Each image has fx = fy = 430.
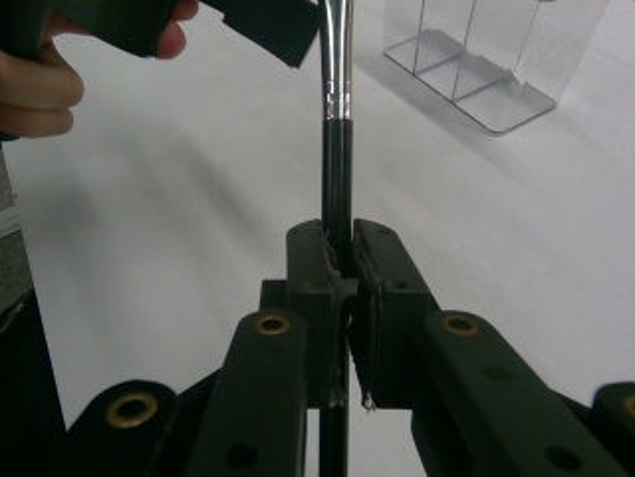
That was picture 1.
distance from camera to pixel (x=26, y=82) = 182 millimetres.
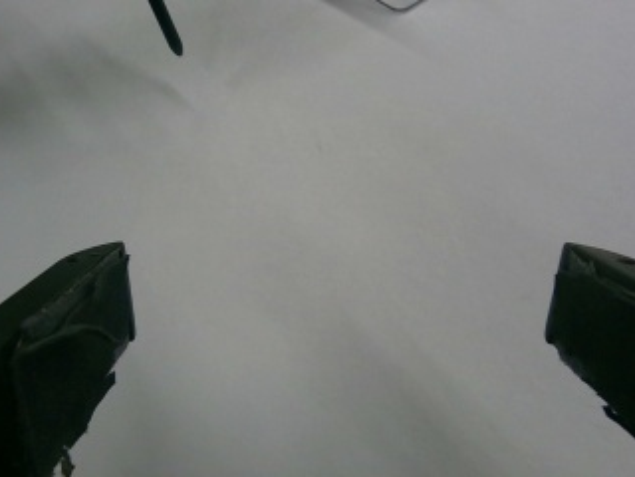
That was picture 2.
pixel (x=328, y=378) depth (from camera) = 169 millimetres.
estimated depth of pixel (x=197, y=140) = 241 millimetres.
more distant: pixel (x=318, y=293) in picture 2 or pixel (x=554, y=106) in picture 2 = Pixel (x=554, y=106) in picture 2.
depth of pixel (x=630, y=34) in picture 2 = 246 millimetres.
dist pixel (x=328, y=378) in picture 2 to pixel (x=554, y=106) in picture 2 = 179 millimetres.
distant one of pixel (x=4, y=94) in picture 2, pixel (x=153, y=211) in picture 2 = Pixel (x=4, y=94) in picture 2.
